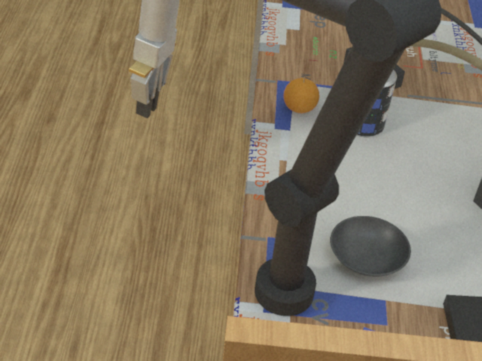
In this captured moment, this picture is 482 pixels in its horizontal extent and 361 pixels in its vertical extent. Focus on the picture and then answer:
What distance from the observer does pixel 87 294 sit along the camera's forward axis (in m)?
2.09

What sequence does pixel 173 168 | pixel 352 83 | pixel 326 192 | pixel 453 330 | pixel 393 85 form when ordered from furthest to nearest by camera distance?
pixel 173 168, pixel 393 85, pixel 453 330, pixel 326 192, pixel 352 83

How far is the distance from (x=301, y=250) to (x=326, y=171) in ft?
0.49

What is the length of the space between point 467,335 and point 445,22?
0.81 meters

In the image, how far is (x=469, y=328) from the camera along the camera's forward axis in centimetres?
110.5

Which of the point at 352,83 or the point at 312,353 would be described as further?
the point at 352,83

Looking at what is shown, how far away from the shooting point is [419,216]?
4.208 ft

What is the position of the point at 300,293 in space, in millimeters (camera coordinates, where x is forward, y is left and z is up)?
(1108, -78, -148)

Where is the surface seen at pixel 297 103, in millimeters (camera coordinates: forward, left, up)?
(1412, -95, 128)

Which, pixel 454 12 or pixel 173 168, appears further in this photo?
pixel 173 168

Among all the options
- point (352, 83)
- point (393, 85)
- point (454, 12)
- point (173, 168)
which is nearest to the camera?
point (352, 83)

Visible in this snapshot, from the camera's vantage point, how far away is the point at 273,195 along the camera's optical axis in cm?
100.9

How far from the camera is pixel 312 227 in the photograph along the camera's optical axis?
1040 millimetres

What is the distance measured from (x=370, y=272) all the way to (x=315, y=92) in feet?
1.20

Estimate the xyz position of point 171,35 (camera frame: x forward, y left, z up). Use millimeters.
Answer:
(1105, 91, 189)

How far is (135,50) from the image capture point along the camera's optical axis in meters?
1.11

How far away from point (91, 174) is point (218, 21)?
909 millimetres

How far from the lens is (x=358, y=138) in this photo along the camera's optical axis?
1.41 m

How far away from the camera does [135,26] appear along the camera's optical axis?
2973 millimetres

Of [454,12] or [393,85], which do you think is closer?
[393,85]

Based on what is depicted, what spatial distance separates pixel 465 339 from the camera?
109.1 centimetres

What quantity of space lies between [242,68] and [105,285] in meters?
1.03

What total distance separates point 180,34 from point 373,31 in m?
2.23
